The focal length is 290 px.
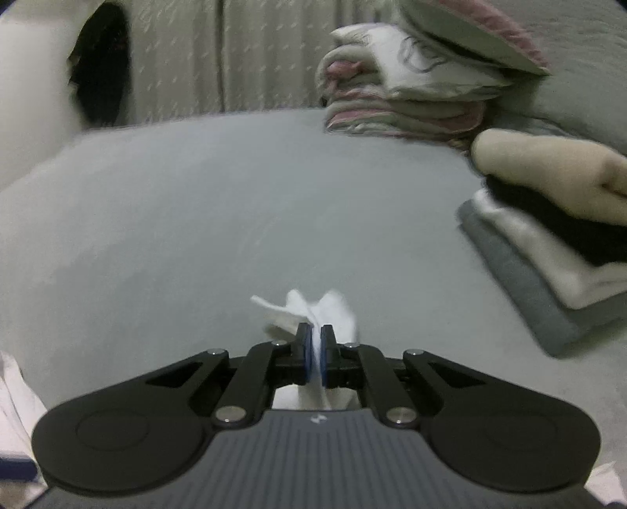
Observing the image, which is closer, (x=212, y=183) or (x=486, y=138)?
(x=486, y=138)

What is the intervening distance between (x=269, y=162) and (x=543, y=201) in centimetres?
44.0

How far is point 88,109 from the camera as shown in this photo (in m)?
1.49

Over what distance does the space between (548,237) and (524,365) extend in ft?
0.32

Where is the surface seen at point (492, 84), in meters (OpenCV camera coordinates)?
(0.448, -0.443, 0.540)

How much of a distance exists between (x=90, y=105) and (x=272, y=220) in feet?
7.58

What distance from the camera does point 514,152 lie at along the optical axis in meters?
0.19

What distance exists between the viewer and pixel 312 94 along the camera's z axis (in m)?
1.90

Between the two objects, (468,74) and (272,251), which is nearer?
(272,251)

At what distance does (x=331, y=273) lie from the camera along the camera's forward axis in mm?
248

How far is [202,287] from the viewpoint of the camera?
231mm

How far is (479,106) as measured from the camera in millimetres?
608

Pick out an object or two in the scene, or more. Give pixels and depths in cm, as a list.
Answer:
- curtain [220,59]: 170.6 cm

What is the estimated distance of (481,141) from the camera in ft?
0.78

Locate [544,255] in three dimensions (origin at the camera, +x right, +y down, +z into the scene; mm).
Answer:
(177, -3, 175)

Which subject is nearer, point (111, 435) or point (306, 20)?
point (111, 435)

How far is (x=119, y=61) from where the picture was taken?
1460mm

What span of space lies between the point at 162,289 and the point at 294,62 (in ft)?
6.90
